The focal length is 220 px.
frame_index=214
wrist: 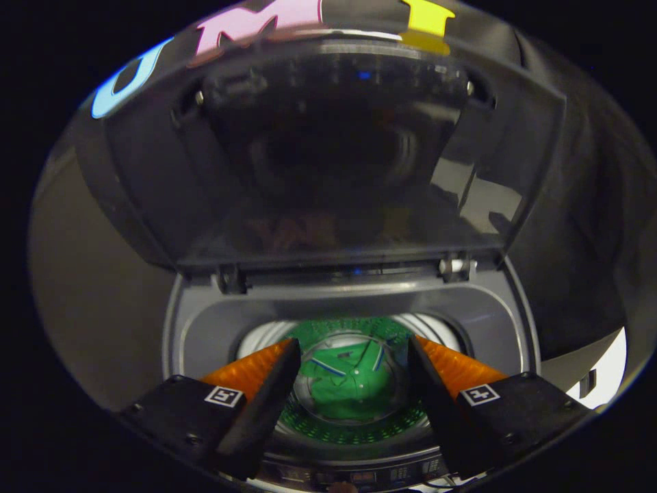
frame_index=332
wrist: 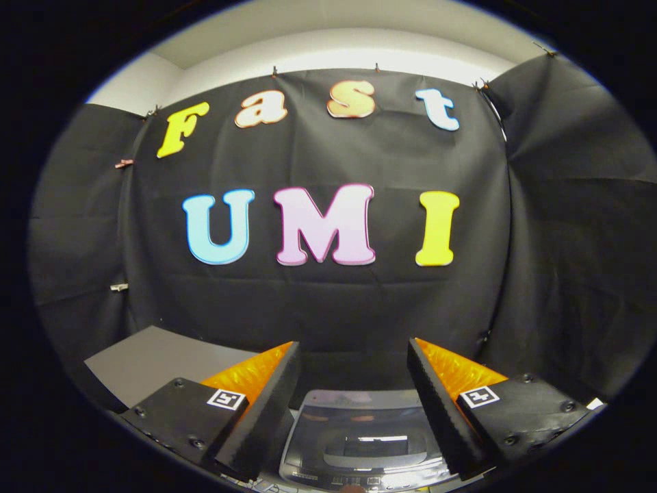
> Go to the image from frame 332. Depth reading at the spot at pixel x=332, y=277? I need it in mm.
Maybe 778mm.
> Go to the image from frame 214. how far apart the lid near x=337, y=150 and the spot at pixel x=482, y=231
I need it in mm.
The distance is about 207mm.
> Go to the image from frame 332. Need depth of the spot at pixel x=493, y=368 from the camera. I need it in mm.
Approximately 665mm.
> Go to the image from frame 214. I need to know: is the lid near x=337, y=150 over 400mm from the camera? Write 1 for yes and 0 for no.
0
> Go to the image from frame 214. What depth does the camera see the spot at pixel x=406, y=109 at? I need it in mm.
Depth: 133mm.
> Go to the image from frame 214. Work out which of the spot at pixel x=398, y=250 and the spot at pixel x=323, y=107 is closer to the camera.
Going with the spot at pixel x=323, y=107.
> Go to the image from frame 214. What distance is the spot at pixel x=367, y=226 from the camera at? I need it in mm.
The spot at pixel x=367, y=226 sits about 228mm away.
